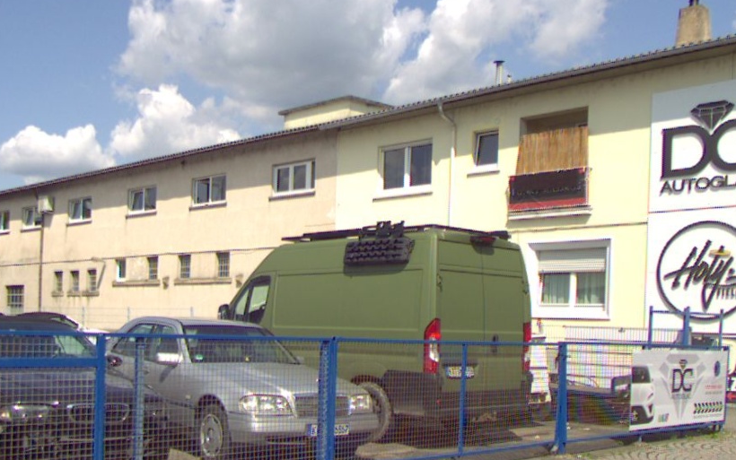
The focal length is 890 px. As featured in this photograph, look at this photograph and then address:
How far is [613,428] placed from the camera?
13.4 meters

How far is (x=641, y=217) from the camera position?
20972mm

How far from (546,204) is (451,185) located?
2.87 m

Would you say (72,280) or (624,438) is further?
(72,280)

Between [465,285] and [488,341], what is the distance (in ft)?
4.69

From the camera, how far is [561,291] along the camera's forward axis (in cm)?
2270

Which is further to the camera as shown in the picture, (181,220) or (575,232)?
(181,220)

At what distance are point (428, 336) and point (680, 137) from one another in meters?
12.2

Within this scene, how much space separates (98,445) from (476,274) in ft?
17.6

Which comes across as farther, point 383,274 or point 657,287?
point 657,287

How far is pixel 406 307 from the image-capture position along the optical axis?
1053cm

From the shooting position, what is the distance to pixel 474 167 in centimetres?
2401

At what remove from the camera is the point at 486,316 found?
36.1 feet

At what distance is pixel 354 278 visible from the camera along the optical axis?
11.2 m

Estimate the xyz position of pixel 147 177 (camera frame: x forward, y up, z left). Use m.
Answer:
(33.75, 1.99, 8.46)

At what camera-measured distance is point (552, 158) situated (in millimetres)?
22310

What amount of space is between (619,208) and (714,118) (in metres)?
2.56

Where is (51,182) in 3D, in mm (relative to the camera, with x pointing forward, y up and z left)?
(37270, 2047, 13601)

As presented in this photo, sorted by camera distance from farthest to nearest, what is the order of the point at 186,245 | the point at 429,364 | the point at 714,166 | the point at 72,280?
the point at 72,280 > the point at 186,245 > the point at 714,166 > the point at 429,364

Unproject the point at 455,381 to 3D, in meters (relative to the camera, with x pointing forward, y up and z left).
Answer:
(10.32, -1.67, -0.98)

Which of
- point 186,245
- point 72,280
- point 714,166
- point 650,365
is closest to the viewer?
point 650,365

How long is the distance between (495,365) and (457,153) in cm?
1369

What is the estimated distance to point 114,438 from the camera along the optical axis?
7.02 meters
